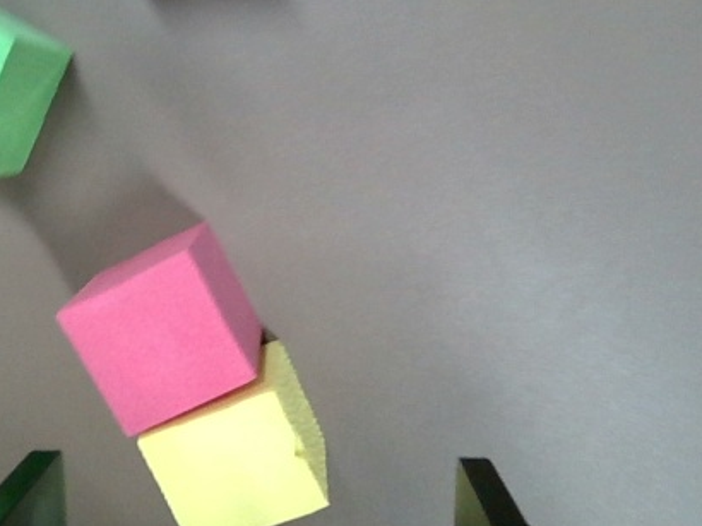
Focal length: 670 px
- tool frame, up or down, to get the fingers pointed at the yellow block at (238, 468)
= down
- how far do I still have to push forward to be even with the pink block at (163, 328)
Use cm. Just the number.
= 9.9
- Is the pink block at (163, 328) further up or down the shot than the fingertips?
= up
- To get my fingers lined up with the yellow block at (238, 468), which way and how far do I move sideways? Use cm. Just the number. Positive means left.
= 1.7
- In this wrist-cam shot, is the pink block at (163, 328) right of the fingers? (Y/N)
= N
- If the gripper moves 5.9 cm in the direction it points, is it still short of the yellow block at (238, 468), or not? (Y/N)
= Y
